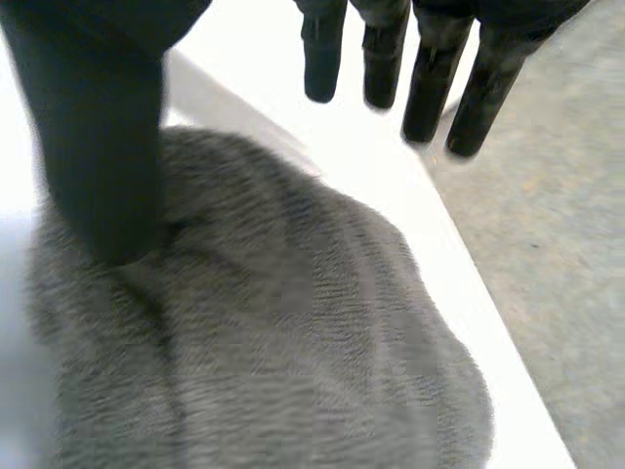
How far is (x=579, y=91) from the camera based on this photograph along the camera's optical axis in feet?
2.129

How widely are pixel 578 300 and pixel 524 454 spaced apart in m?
0.264

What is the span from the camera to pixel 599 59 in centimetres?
64.5

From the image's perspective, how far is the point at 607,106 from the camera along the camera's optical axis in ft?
2.001

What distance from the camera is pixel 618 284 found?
523mm

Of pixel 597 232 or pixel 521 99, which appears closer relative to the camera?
pixel 597 232

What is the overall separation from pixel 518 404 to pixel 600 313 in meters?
0.191

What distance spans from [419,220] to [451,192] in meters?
0.217

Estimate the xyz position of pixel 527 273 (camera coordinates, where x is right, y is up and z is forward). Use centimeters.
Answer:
(34.8, -6.6, 60.9)

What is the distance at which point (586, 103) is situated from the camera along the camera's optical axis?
63.4cm

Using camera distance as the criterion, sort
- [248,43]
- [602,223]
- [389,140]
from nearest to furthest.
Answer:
1. [248,43]
2. [602,223]
3. [389,140]

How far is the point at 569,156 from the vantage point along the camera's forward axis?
0.624 m

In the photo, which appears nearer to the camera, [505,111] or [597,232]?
[597,232]

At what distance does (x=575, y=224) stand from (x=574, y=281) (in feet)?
0.297

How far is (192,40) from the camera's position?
12.94 inches

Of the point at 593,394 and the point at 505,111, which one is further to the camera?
the point at 505,111

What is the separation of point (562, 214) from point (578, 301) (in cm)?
13.9

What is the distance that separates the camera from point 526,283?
0.604 m

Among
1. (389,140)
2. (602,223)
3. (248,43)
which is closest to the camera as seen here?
(248,43)

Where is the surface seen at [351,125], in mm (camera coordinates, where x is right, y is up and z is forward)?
(62, 156, 566)

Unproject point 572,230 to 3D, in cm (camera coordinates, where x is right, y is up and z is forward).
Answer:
(40.4, 0.2, 58.5)

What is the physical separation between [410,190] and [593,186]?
27.3 centimetres

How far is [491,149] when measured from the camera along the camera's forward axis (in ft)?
2.386
